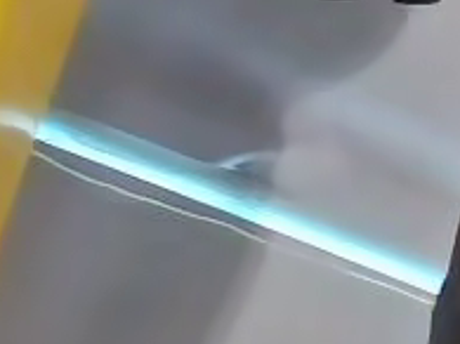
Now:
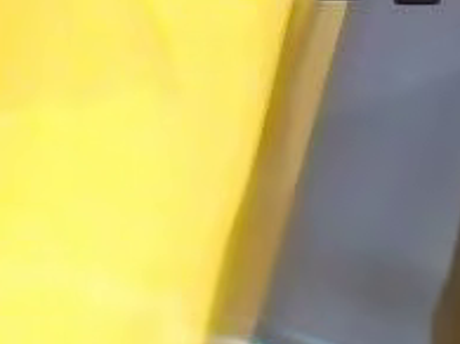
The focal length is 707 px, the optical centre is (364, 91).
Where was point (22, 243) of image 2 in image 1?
out of view
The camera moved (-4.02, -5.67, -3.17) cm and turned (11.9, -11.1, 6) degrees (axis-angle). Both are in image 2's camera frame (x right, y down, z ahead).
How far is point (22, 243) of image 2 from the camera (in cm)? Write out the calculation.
Same point in image 1: out of view, so can't triangulate
Depth by eye: about 18.3 cm
